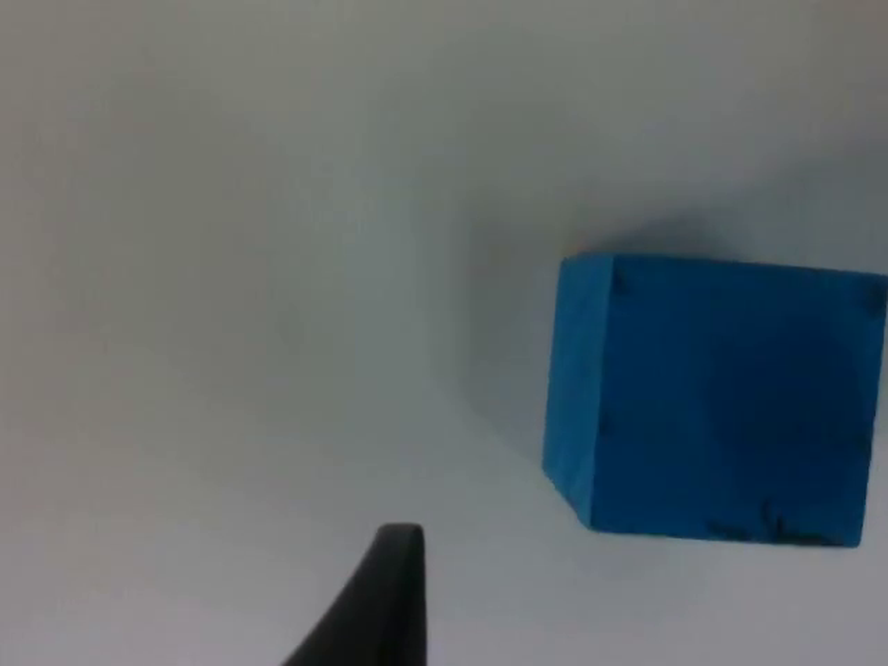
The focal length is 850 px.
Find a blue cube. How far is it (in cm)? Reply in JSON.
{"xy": [713, 385], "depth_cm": 14.8}
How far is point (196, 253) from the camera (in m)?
0.189
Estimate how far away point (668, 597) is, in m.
0.199
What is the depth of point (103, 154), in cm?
18.7
